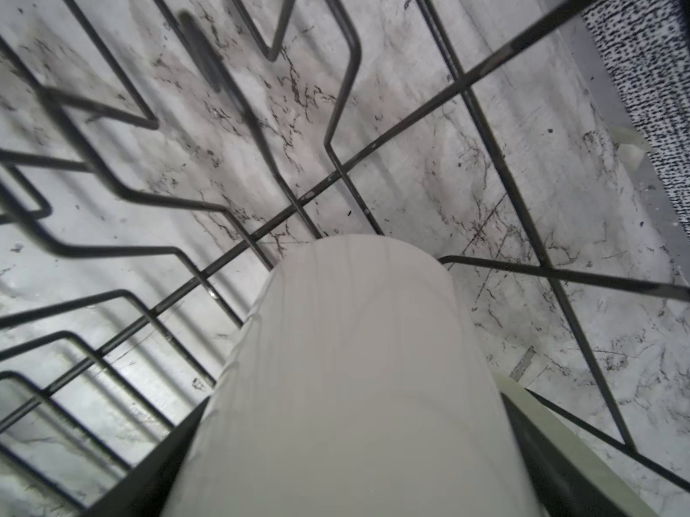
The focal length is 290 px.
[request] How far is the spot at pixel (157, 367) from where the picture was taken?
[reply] 6.1 in
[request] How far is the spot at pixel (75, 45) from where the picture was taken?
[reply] 4.8 in
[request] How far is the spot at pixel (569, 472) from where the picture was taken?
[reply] 2.5 in
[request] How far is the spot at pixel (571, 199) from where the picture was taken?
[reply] 7.5 in
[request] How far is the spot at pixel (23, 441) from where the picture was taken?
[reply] 5.8 in
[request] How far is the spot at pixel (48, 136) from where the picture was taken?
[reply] 5.0 in
